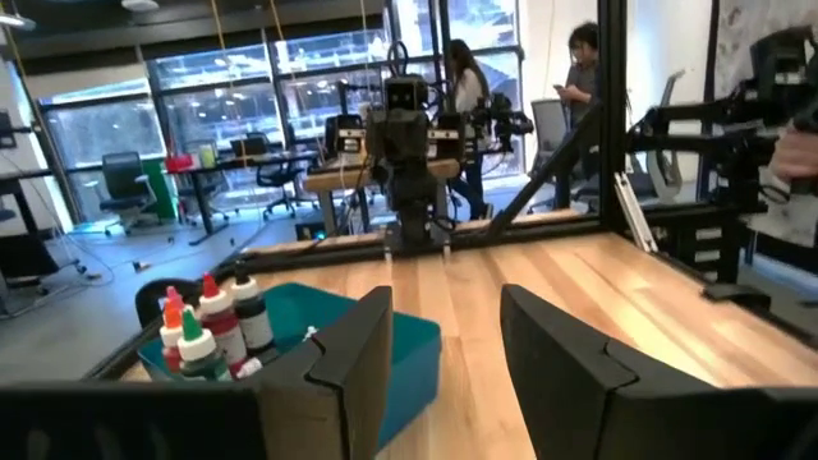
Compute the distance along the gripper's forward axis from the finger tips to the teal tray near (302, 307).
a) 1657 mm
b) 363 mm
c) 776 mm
b)
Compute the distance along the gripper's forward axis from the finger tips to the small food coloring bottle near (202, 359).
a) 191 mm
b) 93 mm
a)
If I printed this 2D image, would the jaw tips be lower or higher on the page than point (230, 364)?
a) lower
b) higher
b)
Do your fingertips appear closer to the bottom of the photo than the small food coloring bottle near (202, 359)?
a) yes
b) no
b)
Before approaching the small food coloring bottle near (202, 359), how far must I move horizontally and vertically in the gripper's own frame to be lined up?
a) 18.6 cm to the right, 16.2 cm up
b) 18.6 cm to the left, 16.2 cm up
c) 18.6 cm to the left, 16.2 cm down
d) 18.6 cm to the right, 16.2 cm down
c)
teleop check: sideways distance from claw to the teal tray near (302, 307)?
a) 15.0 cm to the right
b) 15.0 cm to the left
b)
